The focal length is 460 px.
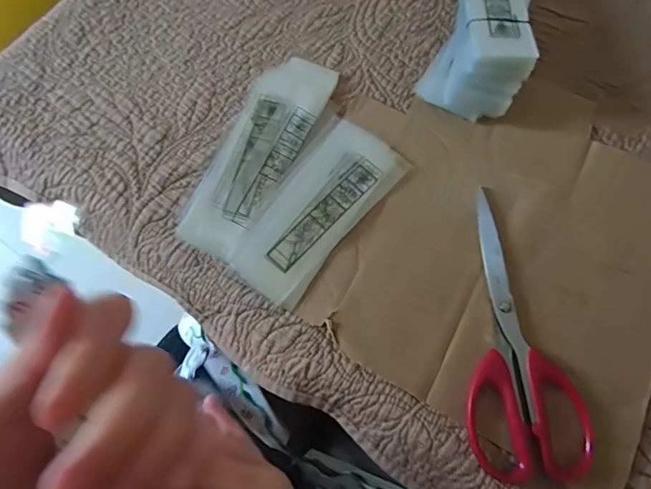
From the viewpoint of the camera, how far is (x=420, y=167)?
0.371 meters

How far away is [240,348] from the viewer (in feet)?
1.169

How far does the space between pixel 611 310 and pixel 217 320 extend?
294mm

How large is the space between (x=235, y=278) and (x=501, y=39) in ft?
0.921

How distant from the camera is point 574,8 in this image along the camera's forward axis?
1.393 feet

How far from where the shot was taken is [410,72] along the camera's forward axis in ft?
1.328

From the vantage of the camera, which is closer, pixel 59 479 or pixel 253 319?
pixel 59 479

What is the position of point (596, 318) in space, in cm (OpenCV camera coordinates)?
(19.7, 5.3, 33.8)

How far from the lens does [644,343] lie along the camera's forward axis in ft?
1.089

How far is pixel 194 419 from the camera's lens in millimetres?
170

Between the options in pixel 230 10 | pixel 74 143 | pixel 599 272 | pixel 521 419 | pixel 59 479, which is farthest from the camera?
pixel 230 10

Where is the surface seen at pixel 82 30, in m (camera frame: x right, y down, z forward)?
(-0.235, -0.206, 0.421)

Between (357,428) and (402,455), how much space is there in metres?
0.036

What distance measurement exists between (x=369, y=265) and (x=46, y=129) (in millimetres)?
303

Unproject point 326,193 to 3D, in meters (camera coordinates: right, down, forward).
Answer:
(0.000, -0.041, 0.361)

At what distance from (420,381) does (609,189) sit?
0.707ft

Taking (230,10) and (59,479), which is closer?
(59,479)

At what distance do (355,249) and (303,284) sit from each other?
4.8 cm

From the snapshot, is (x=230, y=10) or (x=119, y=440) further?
(x=230, y=10)

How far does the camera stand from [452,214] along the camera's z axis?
36.0 centimetres

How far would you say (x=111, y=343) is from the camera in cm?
15.6

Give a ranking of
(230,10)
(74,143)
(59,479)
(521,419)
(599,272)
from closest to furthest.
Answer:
(59,479)
(521,419)
(599,272)
(74,143)
(230,10)

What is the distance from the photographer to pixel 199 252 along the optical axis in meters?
0.355
